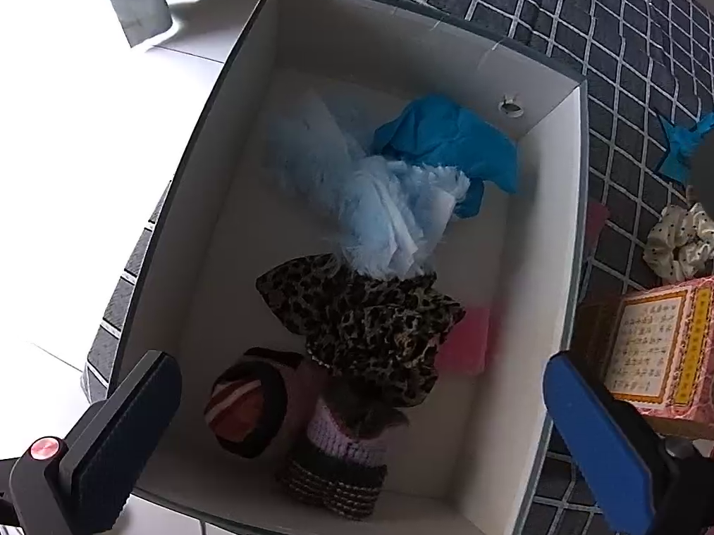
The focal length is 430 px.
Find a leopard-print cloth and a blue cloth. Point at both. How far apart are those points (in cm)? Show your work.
Leopard-print cloth: pixel (380, 322), depth: about 23.2 cm
Blue cloth: pixel (447, 143), depth: about 24.8 cm
Offset in the image plane: about 10.9 cm
Depth offset = 24.8 - 23.2 = 1.6 cm
Straight-line distance = sqrt(offset in the image plane^2 + depth offset^2) = sqrt(10.9^2 + 1.6^2) = 11.0 cm
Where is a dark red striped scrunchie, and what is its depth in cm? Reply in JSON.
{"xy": [246, 403], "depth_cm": 21.3}
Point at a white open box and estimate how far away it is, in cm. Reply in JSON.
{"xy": [574, 203], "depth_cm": 22.0}
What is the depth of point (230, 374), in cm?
22.7
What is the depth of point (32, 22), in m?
0.85
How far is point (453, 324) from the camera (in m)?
0.25
